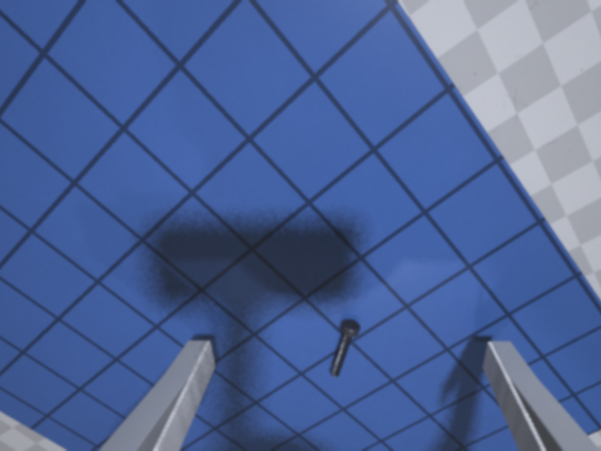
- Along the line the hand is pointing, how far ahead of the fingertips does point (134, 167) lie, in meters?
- 0.012 m forward.
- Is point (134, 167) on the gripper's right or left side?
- I'm going with left.
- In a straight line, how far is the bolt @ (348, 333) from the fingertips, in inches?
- 0.3 in away.
